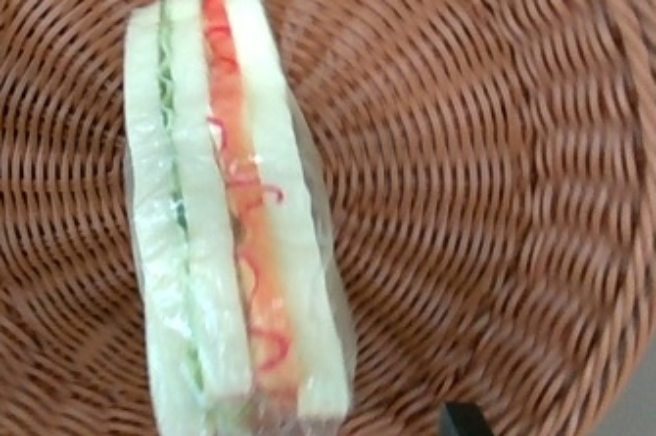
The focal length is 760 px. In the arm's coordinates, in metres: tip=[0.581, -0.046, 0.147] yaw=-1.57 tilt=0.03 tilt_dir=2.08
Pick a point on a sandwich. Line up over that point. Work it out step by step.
Sandwich: at (232, 241)
Going straight down, the gripper lands at: (229, 369)
Offset right in the image ≈ 0.000 m
Offset up in the image ≈ 0.025 m
Image right, in the arm's axes = (cos(yaw), sin(yaw)) = (cos(-1.57), sin(-1.57)) = (0.001, -1.000)
Image up, in the arm's axes = (-sin(yaw), cos(yaw)) = (1.000, 0.001)
Move = offset right × image right + offset up × image up = 0.000 × (0.001, -1.000) + 0.025 × (1.000, 0.001) = (0.025, 0.000) m
Goal = tip + move = (0.581, -0.046) + (0.025, 0.000) = (0.606, -0.046) m
Distance to move = √(0.025² + 0.000²) = 0.025 m
Lined up to begin with (within 0.02 m)? 0.025 ≥ 0.02, so no
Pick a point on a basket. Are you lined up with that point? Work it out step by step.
Basket: at (527, 83)
Going straight down, the gripper lands at: (229, 369)
Offset right in the image ≈ 0.103 m
Offset up in the image ≈ 0.062 m
Image right, in the arm's axes = (cos(yaw), sin(yaw)) = (cos(-1.57), sin(-1.57)) = (0.001, -1.000)
Image up, in the arm's axes = (-sin(yaw), cos(yaw)) = (1.000, 0.001)
Move = offset right × image right + offset up × image up = 0.103 × (0.001, -1.000) + 0.062 × (1.000, 0.001) = (0.062, -0.103) m
Goal = tip + move = (0.581, -0.046) + (0.062, -0.103) = (0.643, -0.149) m
Distance to move = √(0.062² + (-0.103)²) = 0.120 m
Lined up (within 0.02 m)? 0.120 ≥ 0.02, so no
